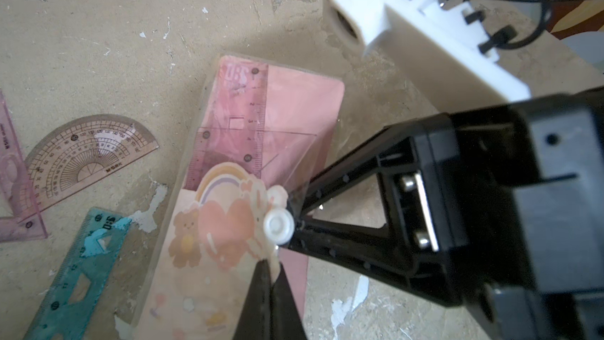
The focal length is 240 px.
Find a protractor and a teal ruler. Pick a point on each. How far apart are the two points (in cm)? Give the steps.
Protractor: pixel (92, 146), depth ~ 18.8 cm
Teal ruler: pixel (57, 328), depth ~ 14.1 cm
Offset in the image plane ~ 10.1 cm
Depth offset = 18.8 - 14.1 = 4.7 cm
Straight-line distance = sqrt(offset in the image plane**2 + depth offset**2) = sqrt(10.1**2 + 4.7**2) = 11.1 cm
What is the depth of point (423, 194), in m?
0.086
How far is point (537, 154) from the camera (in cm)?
6.2
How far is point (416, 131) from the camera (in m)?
0.088
